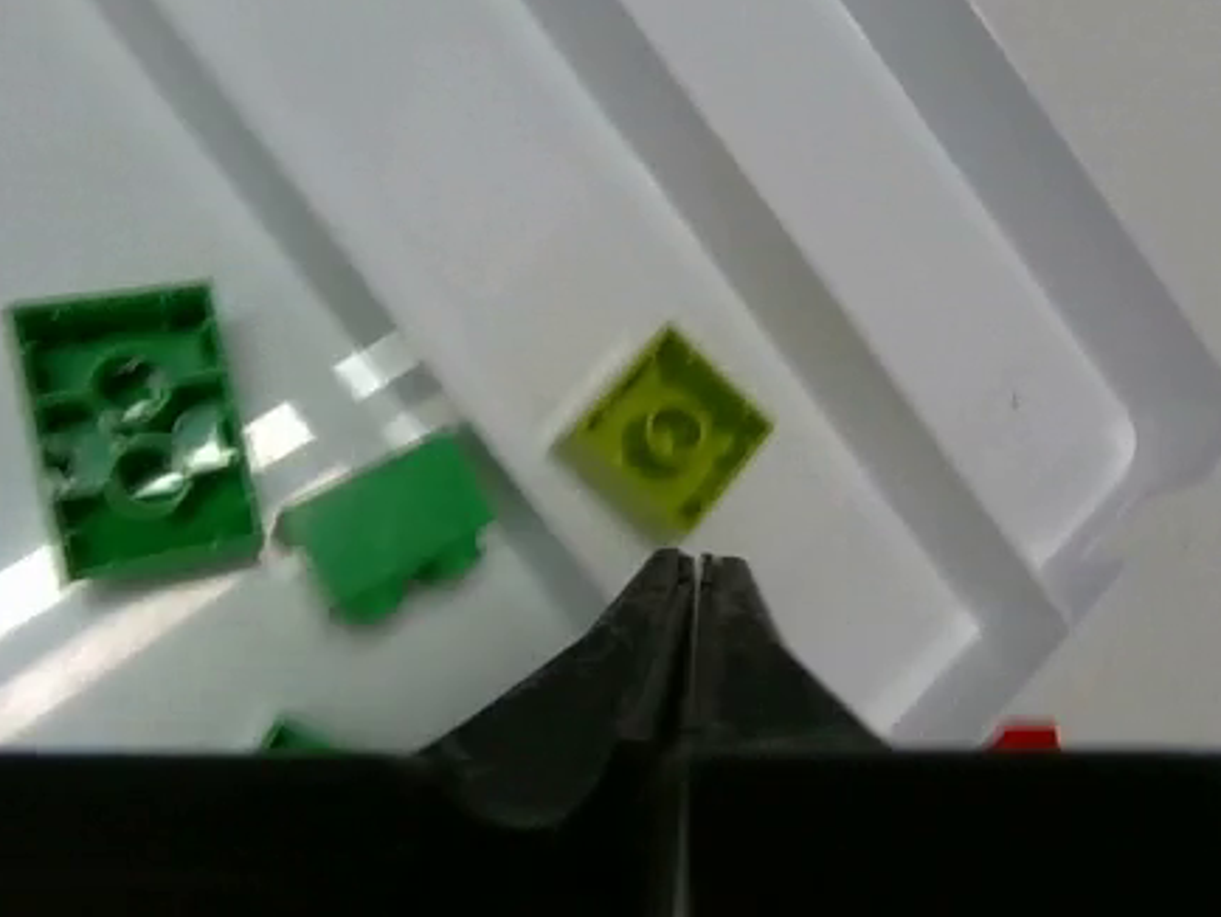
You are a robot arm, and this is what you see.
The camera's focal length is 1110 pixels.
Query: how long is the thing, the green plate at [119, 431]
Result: Lengthwise, the green plate at [119, 431] comes in at around 4.8 cm.
